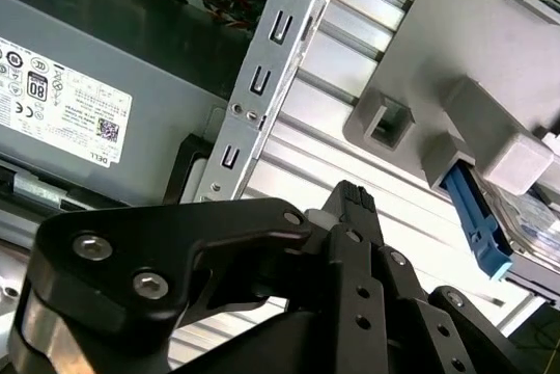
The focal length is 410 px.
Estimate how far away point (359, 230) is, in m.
0.13
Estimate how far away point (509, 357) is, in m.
0.10
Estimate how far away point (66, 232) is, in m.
0.07
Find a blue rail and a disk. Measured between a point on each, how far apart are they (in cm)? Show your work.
Blue rail: pixel (476, 218), depth: about 26.6 cm
Disk: pixel (543, 243), depth: about 25.8 cm
Gap in the image plane: about 4.3 cm
Depth gap = 26.6 - 25.8 = 0.8 cm
Distance = sqrt(gap in the image plane^2 + depth gap^2) = sqrt(4.3^2 + 0.8^2) = 4.4 cm
